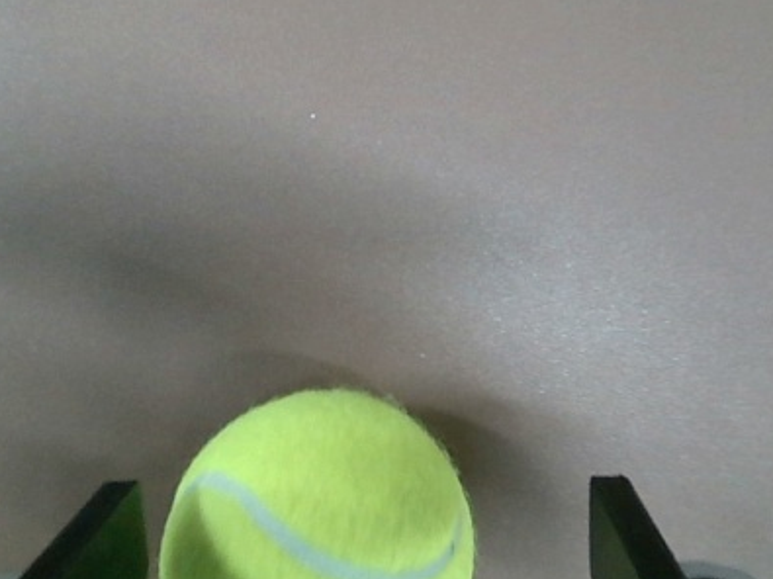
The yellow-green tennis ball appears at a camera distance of 0.143 meters.
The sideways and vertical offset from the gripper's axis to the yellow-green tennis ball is 0.009 meters to the left and 0.000 meters down.
